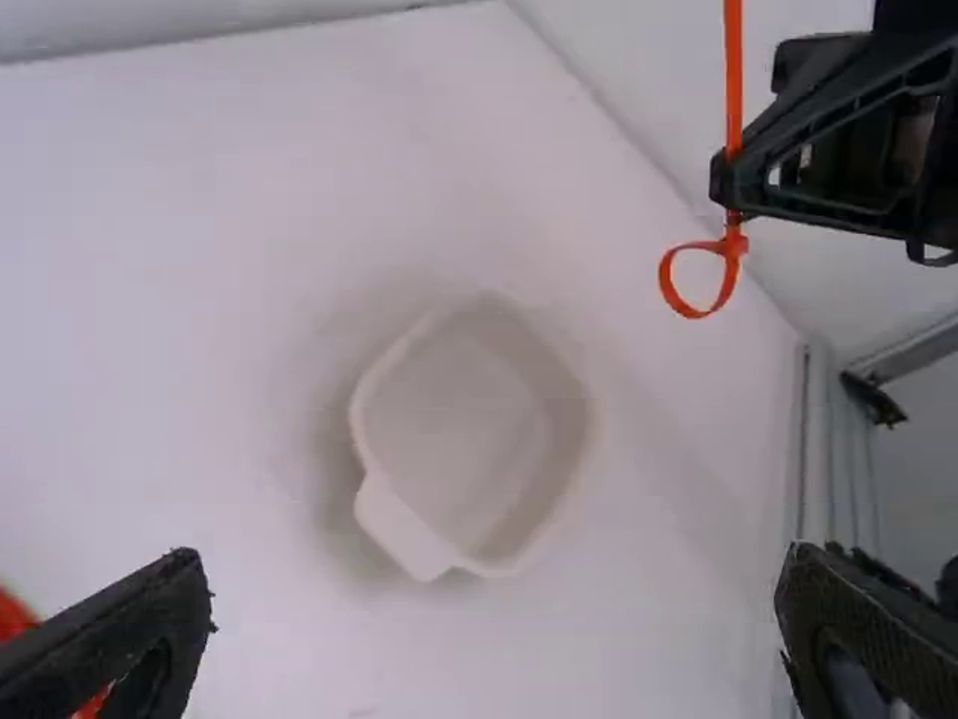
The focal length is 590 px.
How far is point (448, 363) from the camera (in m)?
0.412
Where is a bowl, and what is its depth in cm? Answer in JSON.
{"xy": [355, 435], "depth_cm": 29.8}
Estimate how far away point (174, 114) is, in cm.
37.9
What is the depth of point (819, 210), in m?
0.198
